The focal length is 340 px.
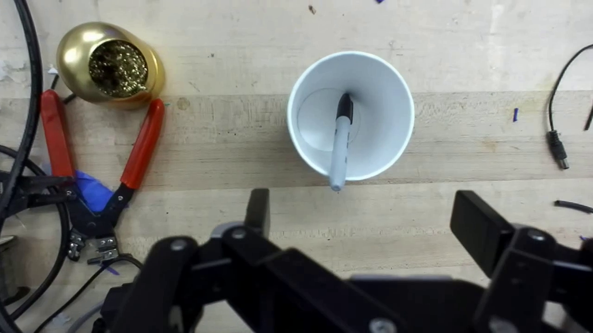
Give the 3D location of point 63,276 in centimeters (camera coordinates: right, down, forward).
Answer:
(-23.3, 10.9, 33.8)

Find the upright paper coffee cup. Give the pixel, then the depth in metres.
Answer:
(382,124), 0.279 metres

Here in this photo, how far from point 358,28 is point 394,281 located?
290 mm

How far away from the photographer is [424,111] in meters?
0.34

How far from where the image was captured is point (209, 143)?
0.33 m

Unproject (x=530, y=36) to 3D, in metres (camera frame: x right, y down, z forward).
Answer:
(0.233, -0.132, 0.343)

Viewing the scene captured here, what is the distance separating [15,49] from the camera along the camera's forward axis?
0.31 meters

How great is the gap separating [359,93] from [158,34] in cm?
19.5

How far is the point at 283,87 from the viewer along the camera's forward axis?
1.091ft

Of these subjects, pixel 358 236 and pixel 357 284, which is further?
pixel 358 236

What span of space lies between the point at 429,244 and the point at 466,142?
0.11 m

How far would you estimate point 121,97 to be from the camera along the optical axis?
0.28 metres

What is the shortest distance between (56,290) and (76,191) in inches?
4.22

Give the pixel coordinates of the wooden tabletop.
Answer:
[223, 143]

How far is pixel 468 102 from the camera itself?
34.7 cm

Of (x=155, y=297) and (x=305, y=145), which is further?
(x=305, y=145)

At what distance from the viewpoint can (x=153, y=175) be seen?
334 mm

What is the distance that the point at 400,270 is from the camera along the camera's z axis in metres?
0.36

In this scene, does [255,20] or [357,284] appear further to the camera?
[255,20]
